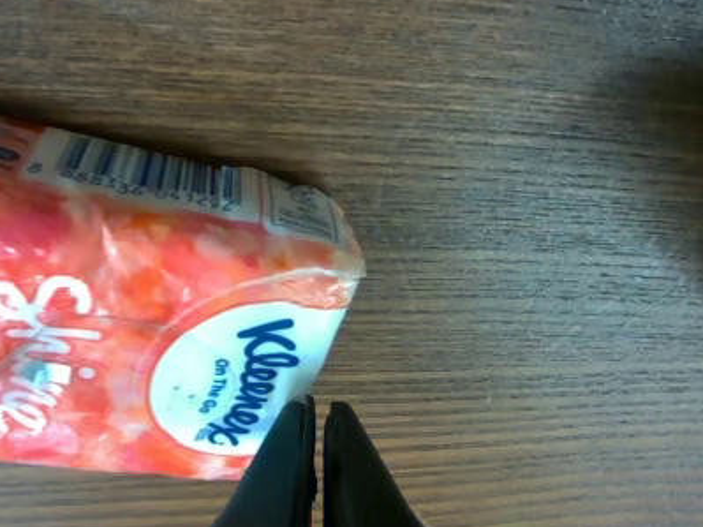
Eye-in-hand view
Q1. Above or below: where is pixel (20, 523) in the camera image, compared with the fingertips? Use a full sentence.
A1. In the camera image, pixel (20, 523) is below the fingertips.

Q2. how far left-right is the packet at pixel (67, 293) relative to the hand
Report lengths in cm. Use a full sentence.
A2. The left-right offset of the packet at pixel (67, 293) with respect to the end effector is 3.3 centimetres left.

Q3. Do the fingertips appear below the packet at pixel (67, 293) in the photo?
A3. Yes.

